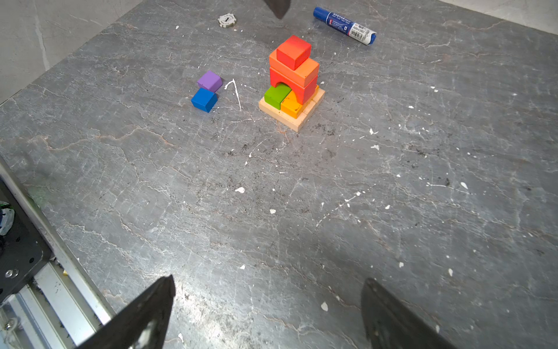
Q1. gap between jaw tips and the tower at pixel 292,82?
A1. roughly 23 cm

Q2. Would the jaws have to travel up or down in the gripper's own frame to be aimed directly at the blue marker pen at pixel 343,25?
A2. Up.

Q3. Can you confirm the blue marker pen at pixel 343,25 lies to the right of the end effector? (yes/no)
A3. Yes.

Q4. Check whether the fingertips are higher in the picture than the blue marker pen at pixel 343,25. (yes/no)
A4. No.

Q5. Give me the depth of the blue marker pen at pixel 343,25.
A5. Approximately 36 cm.

